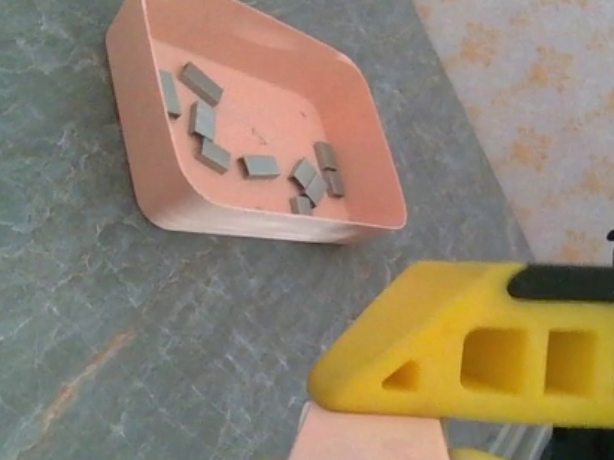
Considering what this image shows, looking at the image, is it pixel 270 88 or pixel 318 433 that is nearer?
pixel 318 433

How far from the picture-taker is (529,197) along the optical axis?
0.705m

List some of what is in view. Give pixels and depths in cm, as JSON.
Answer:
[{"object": "salmon-pink tray", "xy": [145, 88], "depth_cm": 27.7}, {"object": "staples", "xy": [257, 165], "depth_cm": 35.2}]

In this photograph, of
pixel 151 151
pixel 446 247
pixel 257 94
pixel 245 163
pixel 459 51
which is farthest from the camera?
pixel 459 51

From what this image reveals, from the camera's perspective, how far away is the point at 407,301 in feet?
0.333

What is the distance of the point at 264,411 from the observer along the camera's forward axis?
0.953 feet

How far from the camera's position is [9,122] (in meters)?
0.258

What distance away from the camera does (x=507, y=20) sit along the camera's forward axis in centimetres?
69.0

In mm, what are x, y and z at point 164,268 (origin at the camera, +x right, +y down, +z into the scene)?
(-67, 19, 284)

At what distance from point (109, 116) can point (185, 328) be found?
0.361 feet

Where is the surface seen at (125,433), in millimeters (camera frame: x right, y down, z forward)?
(-72, 82, 236)

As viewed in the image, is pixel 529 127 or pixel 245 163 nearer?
pixel 245 163

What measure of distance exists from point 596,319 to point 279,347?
0.788 ft

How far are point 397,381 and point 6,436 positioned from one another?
17.0 cm

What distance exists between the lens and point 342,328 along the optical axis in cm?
36.2

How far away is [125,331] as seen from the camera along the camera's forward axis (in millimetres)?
256

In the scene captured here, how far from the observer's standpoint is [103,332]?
9.76 inches
